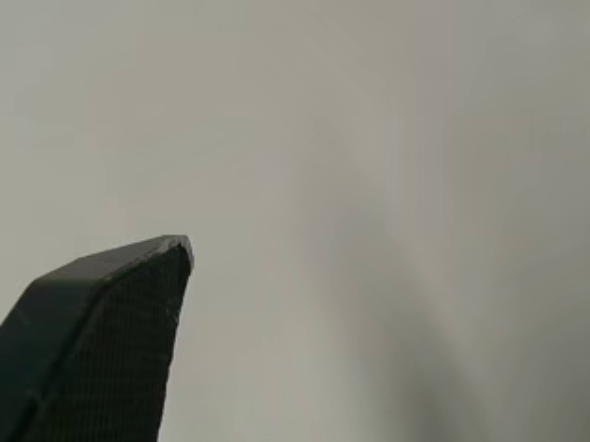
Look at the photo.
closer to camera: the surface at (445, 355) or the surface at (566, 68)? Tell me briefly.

the surface at (445, 355)

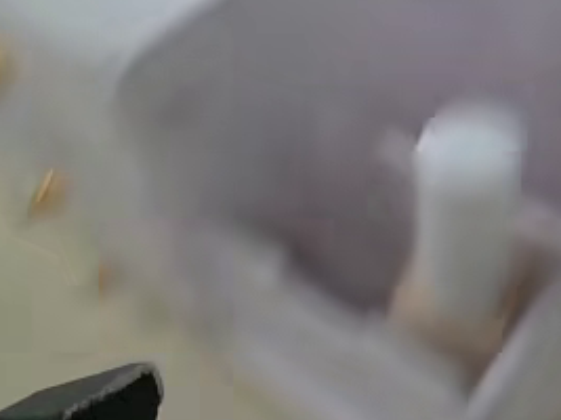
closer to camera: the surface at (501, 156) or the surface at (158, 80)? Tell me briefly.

the surface at (501, 156)

